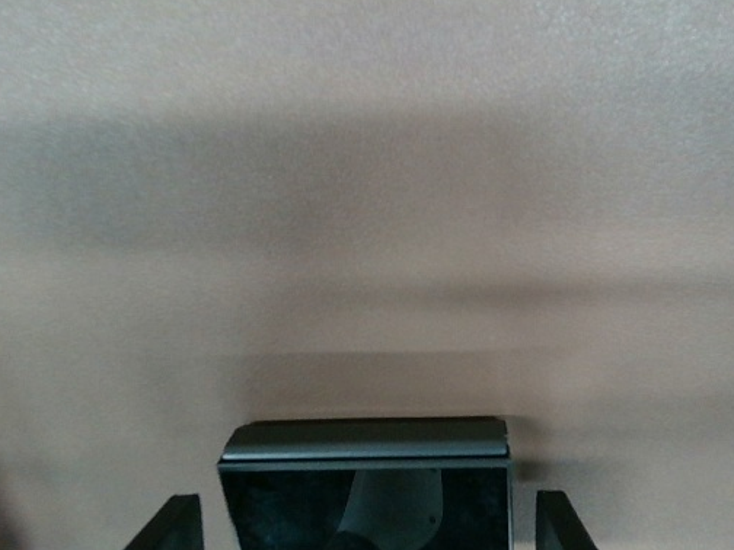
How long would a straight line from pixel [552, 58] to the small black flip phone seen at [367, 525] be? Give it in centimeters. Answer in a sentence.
Taking depth into account, pixel [552, 58] and the small black flip phone seen at [367, 525] are 11.6 centimetres apart.
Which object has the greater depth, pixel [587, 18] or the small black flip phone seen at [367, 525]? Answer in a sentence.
Of pixel [587, 18] and the small black flip phone seen at [367, 525], the one sitting further away is the small black flip phone seen at [367, 525].
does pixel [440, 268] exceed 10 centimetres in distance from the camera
yes
